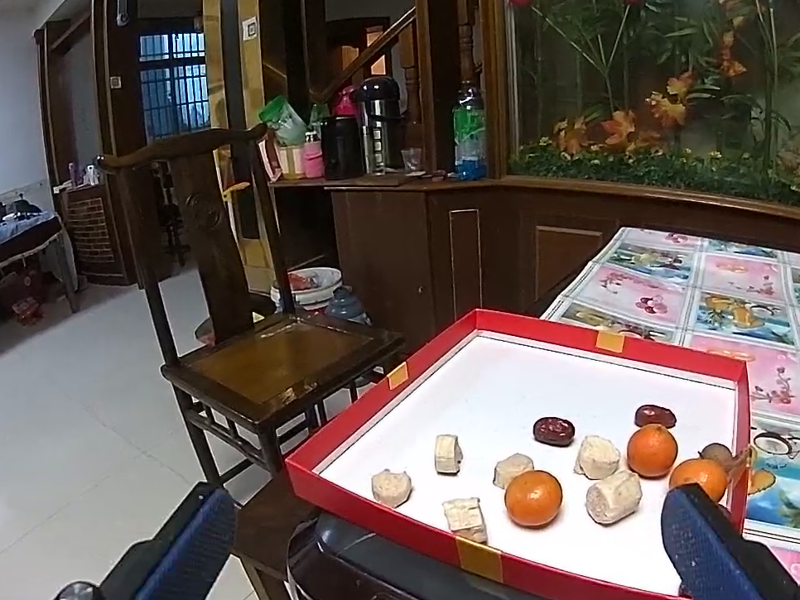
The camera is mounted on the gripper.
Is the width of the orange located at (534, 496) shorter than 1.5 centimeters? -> no
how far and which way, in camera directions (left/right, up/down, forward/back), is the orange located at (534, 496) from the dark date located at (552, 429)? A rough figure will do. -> left: 2 centimeters / down: 3 centimeters / back: 7 centimeters
